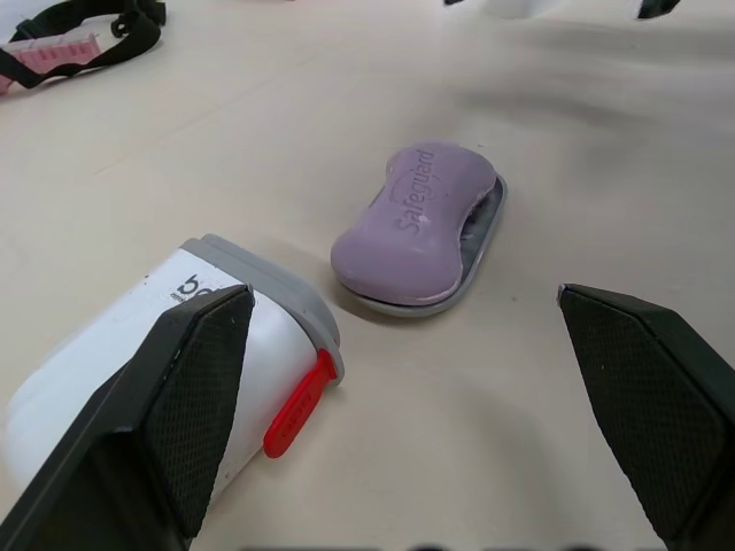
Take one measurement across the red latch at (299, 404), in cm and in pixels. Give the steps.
True span ~ 3.2 cm
Edges: (266, 455), (330, 358)
Span in pixels = sqrt((330 - 266)**2 + (455 - 358)**2) = 116 px
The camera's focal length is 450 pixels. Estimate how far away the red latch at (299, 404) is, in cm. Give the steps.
Distance = focal length * true span / span in pixels = 450 * 3.2 / 116 = 12.4 cm
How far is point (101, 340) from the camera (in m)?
0.130
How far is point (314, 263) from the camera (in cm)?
19.7
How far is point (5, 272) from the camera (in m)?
0.228
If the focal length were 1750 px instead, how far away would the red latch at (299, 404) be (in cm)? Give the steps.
Distance = focal length * true span / span in pixels = 1750 * 3.2 / 116 = 48.3 cm
